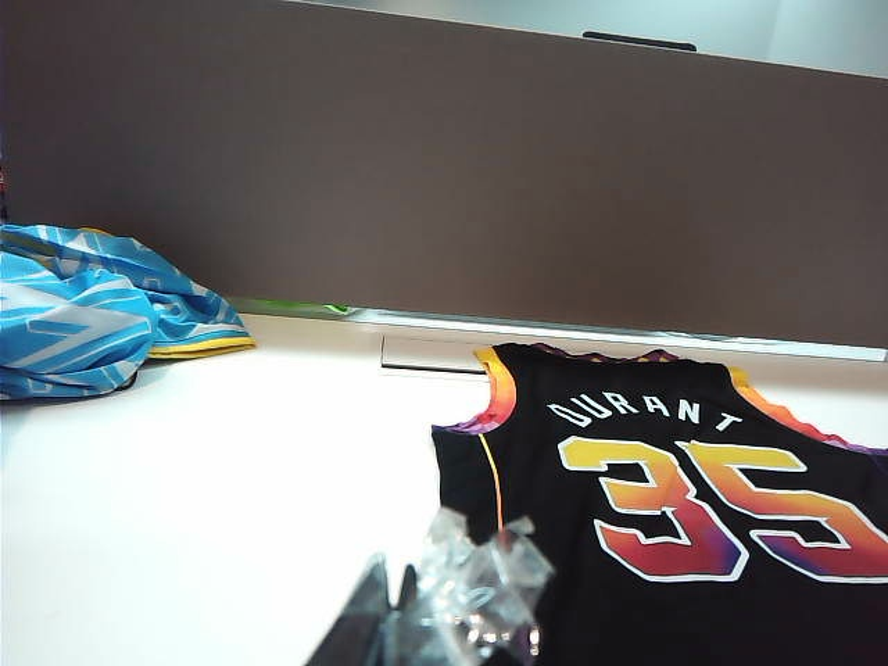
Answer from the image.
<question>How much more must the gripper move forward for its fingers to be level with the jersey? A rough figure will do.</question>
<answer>26 centimeters</answer>
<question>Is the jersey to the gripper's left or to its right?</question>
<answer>right</answer>
